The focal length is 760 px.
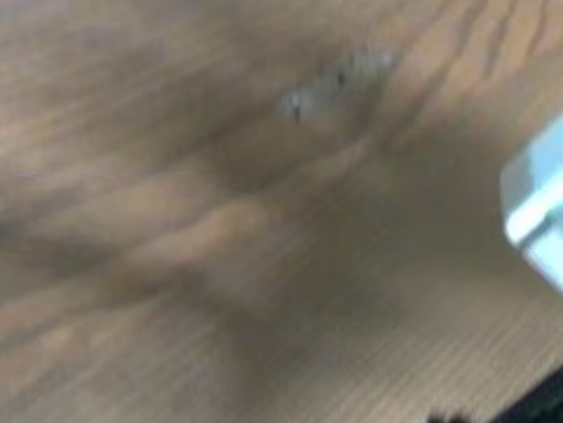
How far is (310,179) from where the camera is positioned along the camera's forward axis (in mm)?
364

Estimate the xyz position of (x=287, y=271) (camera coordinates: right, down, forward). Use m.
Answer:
(0.004, 0.026, 0.338)

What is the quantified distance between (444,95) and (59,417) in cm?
26.5

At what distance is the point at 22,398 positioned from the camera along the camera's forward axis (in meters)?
0.273

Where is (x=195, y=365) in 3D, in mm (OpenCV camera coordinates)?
(-32, 60, 303)

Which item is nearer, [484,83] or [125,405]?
[125,405]

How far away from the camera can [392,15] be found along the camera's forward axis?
1.434ft

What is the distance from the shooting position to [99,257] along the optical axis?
0.307 meters

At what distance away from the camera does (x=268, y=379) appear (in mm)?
313

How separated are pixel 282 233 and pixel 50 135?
100 millimetres

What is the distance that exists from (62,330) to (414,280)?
161 mm

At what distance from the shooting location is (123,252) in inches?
12.27

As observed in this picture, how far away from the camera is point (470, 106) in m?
0.434

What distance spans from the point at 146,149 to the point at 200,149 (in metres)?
0.024

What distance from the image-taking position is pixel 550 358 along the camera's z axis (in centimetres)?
38.0

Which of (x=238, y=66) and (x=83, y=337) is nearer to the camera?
(x=83, y=337)

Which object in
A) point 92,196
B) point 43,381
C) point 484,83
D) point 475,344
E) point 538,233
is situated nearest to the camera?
point 538,233

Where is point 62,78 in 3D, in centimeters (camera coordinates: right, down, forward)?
(-8.6, -5.2, 33.4)

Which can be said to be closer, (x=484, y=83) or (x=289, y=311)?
(x=289, y=311)

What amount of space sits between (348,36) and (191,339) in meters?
0.193

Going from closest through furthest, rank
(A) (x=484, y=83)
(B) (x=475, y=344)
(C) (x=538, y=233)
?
(C) (x=538, y=233) < (B) (x=475, y=344) < (A) (x=484, y=83)

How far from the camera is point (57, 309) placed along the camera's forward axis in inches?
11.50

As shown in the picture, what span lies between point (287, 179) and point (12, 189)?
0.115 m
